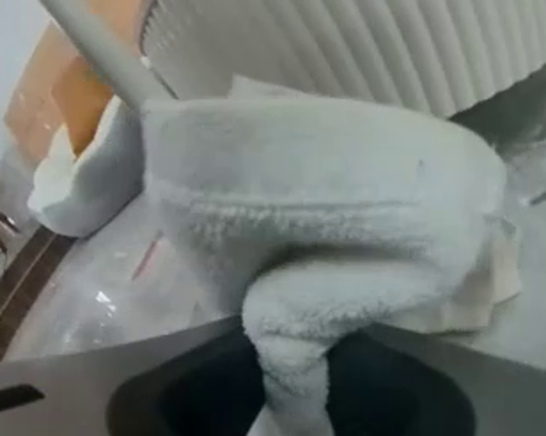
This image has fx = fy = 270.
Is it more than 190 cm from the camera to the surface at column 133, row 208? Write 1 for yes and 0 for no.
0

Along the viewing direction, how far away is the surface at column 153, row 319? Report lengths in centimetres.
Roughly 27.3 cm

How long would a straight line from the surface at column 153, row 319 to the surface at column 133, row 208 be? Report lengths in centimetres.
Roughly 61.5 cm

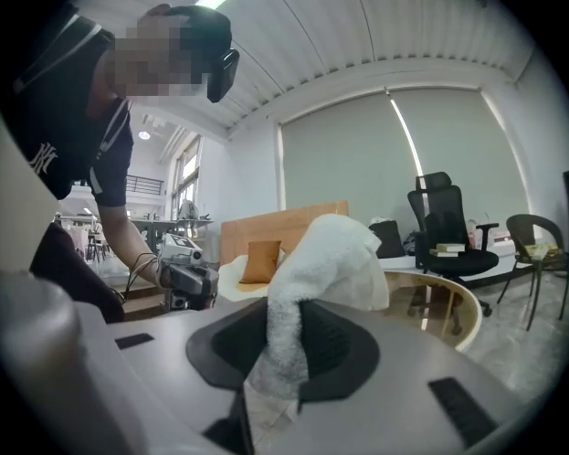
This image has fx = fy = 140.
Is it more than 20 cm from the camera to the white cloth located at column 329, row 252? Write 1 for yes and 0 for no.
0

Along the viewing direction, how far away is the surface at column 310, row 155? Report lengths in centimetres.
Roughly 182.9 cm

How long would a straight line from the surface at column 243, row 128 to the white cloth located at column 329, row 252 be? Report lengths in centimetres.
Roughly 292.3 cm

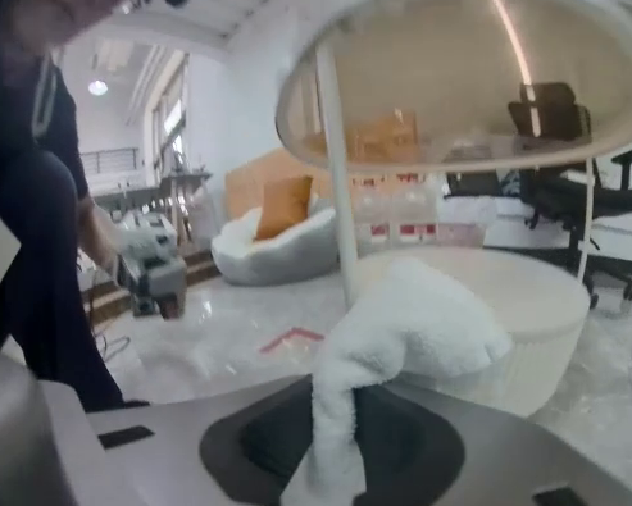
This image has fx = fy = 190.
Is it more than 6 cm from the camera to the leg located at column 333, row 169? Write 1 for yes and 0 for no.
1

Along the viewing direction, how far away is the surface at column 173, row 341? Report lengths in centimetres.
Roughly 54.5 cm

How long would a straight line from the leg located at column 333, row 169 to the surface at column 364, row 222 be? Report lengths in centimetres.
Roughly 101.1 cm

